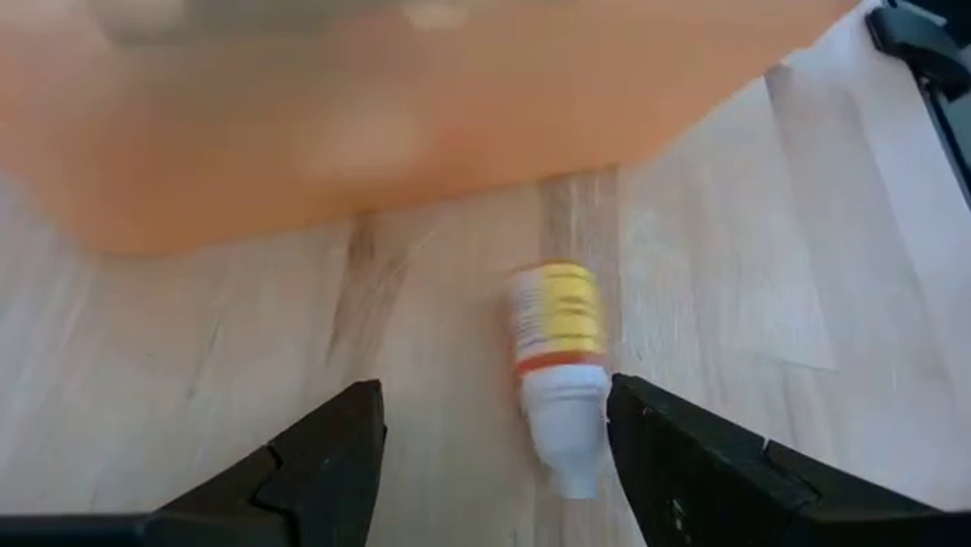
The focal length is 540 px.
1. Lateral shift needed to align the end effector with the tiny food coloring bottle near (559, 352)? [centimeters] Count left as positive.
-1.4
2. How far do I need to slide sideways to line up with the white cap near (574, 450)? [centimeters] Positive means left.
-1.6
